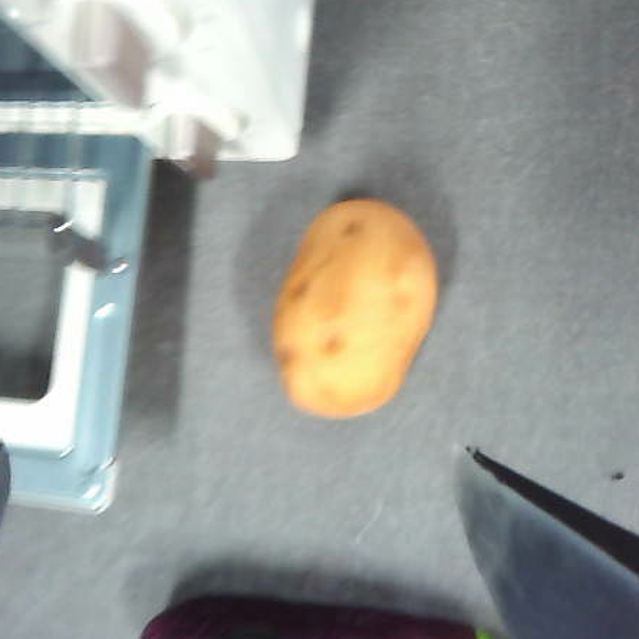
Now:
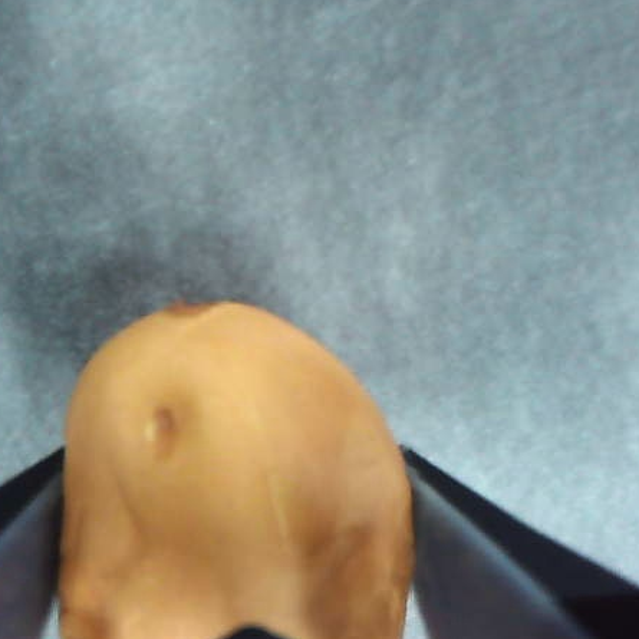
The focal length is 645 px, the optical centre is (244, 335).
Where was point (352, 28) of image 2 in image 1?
[495, 127]
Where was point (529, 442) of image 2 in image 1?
[512, 341]
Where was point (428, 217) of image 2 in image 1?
[500, 219]
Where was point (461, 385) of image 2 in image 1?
[489, 302]
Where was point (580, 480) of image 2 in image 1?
[531, 369]
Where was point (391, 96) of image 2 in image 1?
[502, 161]
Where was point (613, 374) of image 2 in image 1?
[564, 321]
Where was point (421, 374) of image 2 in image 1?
[471, 290]
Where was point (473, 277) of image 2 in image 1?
[512, 253]
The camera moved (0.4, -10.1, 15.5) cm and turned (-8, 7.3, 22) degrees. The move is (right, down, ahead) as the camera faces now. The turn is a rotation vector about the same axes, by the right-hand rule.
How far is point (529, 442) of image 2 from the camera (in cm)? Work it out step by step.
Match in image 1: (512, 341)
Lens distortion: small
Without the rotation = (512, 341) rotated by (8, -7.3, -22) degrees = (392, 171)
Disparity in y = 171 - 442 = -271 px
Pixels from centre = 171 - 335 = -164 px
Depth = (focal length * move down - pixels from centre * move ahead) / disparity = (645 * (-10.1) - (-164) * 15.5) / (-271) = (-6514.5 - (-2542)) / (-271) = -3972.5 / (-271) = 14.7 cm
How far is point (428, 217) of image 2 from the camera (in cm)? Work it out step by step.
Match in image 1: (500, 219)
Lens distortion: small
Without the rotation = (500, 219) rotated by (8, -7.3, -22) degrees = (341, 57)
Disparity in y = 57 - 217 = -160 px
Pixels from centre = 57 - 335 = -278 px
Depth = (focal length * move down - pixels from centre * move ahead) / disparity = (645 * (-10.1) - (-278) * 15.5) / (-160) = (-6514.5 - (-4309)) / (-160) = -2205.5 / (-160) = 13.8 cm
